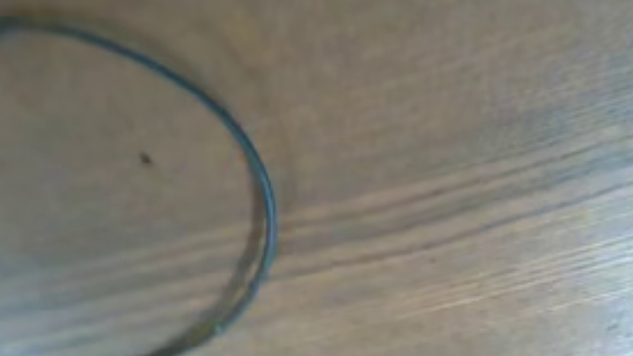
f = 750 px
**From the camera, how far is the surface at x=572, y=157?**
28.2 cm.

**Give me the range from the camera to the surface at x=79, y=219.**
32.2 cm.

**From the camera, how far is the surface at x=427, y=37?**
27.6 cm.

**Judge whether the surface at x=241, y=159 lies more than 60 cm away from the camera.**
No.

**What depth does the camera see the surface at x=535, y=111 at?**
27.9 cm.

